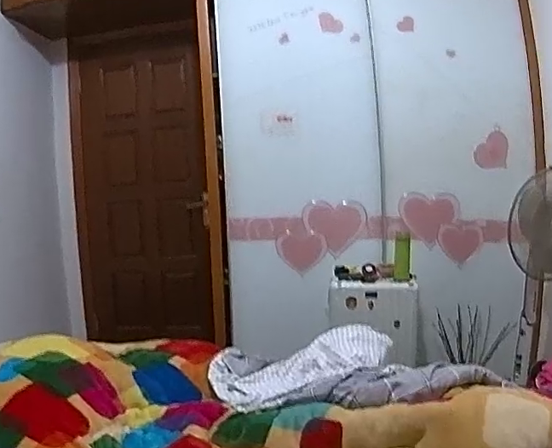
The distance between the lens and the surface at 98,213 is 2.96 m.
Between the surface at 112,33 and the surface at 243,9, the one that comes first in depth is the surface at 243,9.
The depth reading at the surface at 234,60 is 2.31 m.
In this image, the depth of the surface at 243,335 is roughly 2.35 m.
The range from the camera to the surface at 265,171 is 2.33 m.
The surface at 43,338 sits 1.17 m from the camera.
